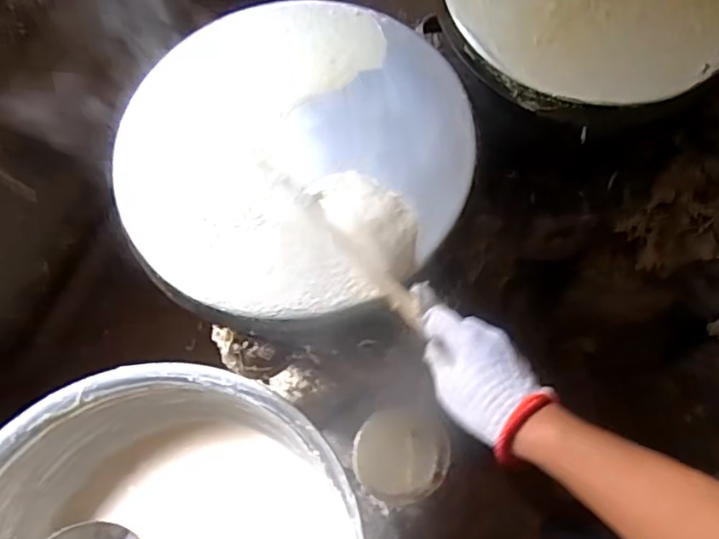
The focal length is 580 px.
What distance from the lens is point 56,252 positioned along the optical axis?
1.480 meters

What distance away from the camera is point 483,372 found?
1.465 feet

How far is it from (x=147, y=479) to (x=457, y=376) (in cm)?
59.0

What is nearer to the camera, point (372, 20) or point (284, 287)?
point (284, 287)

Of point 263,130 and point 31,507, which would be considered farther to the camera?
point 31,507

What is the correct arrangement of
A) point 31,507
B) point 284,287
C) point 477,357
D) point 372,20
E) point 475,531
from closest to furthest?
1. point 477,357
2. point 284,287
3. point 372,20
4. point 31,507
5. point 475,531

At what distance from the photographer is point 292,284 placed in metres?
0.585

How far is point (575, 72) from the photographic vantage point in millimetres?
640

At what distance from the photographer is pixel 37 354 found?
1.533m

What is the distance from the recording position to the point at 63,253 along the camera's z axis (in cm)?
148.9

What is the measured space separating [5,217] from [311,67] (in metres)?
0.985

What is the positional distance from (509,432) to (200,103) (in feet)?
1.553

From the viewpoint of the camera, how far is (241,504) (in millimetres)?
855

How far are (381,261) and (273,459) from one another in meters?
0.438

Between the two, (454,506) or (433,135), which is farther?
(454,506)

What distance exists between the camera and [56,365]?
5.086 feet

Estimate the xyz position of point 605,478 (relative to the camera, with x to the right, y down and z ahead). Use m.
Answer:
(0.174, 0.148, 0.376)

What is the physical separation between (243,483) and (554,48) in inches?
28.21

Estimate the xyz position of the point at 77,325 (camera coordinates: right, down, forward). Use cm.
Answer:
(-66.3, 14.2, 153.9)

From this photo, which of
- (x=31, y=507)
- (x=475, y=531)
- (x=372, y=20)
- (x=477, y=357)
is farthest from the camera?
(x=475, y=531)

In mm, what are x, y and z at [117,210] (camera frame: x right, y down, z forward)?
(-239, -58, 646)

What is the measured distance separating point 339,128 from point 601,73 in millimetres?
306

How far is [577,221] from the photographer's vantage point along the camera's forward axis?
2.935 feet
